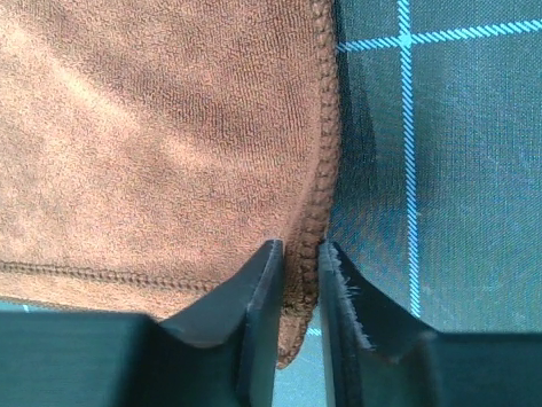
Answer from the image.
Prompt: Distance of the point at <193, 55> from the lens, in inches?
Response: 6.1 in

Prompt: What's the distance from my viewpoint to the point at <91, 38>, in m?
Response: 0.170 m

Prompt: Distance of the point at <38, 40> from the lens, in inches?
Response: 7.1 in

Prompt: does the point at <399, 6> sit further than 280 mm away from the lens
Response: no

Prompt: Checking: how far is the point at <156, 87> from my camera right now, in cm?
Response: 16.6 cm

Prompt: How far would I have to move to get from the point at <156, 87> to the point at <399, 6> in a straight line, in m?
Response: 0.089 m

